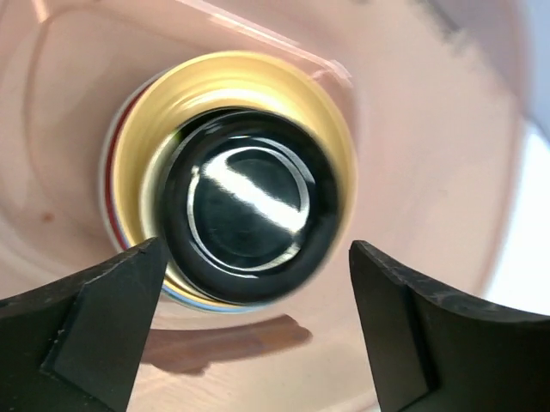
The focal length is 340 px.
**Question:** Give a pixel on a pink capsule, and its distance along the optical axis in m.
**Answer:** I can't tell, because I don't see any pink capsule.

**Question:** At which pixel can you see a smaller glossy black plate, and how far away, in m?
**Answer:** (249,211), 0.254 m

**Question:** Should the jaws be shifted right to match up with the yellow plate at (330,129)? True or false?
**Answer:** true

